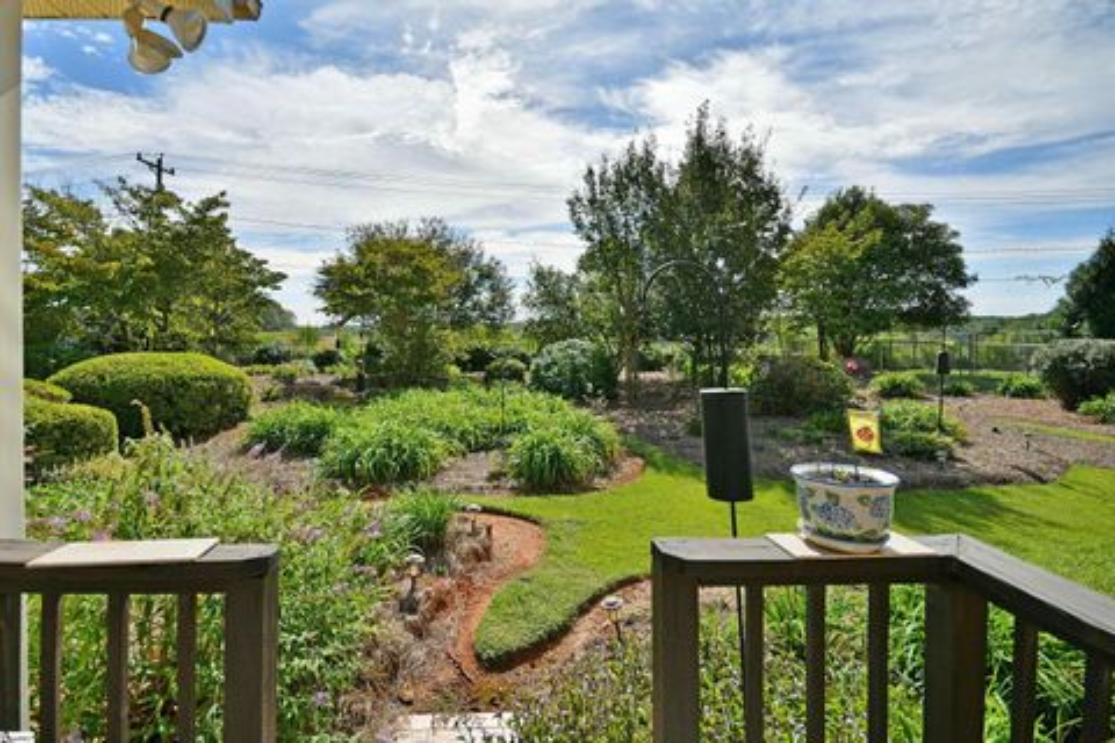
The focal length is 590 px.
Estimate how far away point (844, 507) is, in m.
1.110
